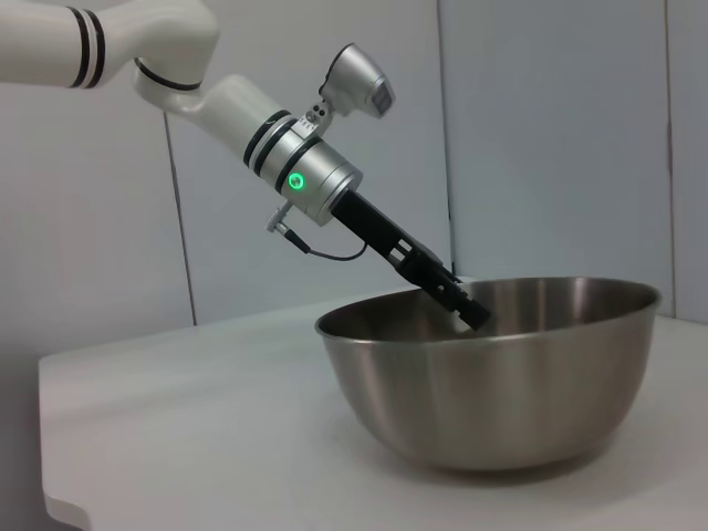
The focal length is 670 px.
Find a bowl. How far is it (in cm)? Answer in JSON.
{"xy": [498, 387], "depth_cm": 35.5}
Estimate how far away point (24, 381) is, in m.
0.785
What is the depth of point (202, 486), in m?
0.432
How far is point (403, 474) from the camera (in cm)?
42.3
